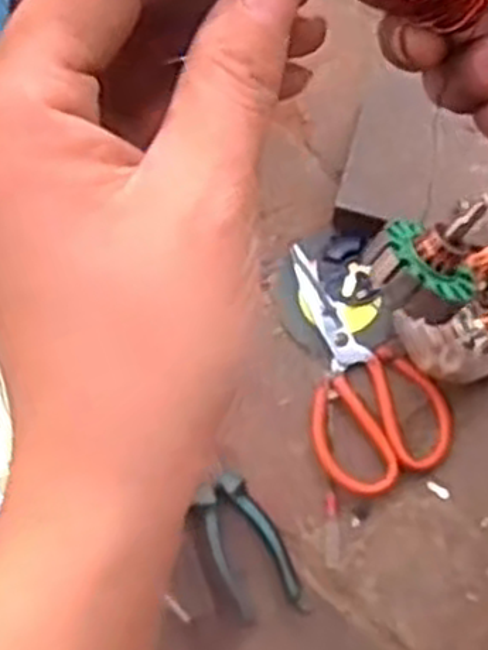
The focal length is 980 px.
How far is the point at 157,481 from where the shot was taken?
8.13 inches

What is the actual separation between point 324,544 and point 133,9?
2.019ft

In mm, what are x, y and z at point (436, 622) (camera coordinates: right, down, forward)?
(147, 225, 758)

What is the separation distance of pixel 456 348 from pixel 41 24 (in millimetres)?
546

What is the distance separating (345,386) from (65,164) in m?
0.597

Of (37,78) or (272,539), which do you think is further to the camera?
(272,539)

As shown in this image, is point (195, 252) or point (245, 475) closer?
point (195, 252)

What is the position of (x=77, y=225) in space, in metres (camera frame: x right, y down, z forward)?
(-0.032, -0.020, 0.192)

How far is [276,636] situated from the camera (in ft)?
2.484

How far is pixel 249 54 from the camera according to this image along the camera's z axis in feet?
0.674

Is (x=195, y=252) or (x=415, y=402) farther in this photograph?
(x=415, y=402)

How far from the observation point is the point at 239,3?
206mm

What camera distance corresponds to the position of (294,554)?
765 mm

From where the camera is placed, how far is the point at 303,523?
76.9cm

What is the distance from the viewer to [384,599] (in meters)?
0.761

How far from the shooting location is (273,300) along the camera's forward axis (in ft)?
2.584

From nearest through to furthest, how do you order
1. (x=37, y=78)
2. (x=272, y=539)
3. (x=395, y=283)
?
(x=37, y=78) < (x=395, y=283) < (x=272, y=539)

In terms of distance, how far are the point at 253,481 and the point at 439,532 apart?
0.148 meters

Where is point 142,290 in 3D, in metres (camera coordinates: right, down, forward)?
(-0.020, -0.007, 0.194)

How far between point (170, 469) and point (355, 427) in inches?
22.63

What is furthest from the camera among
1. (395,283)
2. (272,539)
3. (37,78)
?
(272,539)

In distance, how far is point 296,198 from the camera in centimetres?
80.3

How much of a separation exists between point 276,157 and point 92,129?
0.603 meters
